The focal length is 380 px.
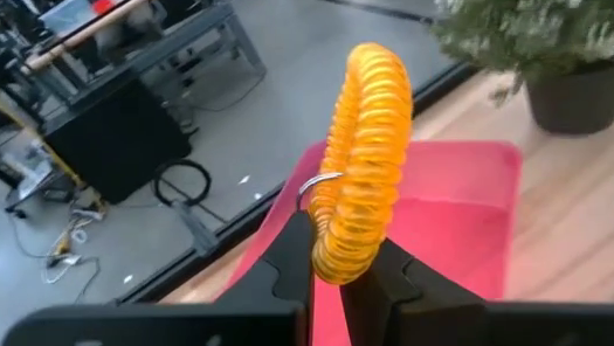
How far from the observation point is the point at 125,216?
85.06 inches

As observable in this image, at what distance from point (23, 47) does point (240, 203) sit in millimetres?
1921

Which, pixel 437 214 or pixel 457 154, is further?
pixel 437 214

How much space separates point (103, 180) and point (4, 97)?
1227 mm

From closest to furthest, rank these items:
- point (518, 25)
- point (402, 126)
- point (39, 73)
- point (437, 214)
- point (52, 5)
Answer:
point (402, 126), point (518, 25), point (437, 214), point (39, 73), point (52, 5)

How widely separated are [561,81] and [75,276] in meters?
2.286

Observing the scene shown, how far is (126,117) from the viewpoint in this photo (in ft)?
6.728

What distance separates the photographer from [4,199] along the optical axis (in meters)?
2.991

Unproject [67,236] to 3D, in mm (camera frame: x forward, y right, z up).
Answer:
(2233, -1454, -387)

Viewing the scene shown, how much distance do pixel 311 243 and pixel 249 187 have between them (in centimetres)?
185.9

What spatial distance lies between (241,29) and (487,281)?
2713 mm

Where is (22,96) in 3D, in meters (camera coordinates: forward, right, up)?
(2.501, -1.959, 0.528)

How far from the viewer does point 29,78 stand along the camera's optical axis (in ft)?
7.536

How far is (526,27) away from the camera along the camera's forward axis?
0.257 meters

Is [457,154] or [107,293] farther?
[107,293]

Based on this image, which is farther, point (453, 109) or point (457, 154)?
point (453, 109)

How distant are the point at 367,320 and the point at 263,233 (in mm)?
279

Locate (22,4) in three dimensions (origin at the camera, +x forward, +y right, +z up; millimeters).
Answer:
(2402, -1893, 1126)

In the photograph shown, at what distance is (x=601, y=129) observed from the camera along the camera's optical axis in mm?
346

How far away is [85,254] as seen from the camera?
6.761 feet

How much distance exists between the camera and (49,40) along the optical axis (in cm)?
219.8

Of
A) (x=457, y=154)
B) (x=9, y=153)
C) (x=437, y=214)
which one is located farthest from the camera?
(x=9, y=153)

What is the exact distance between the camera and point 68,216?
2.426 metres
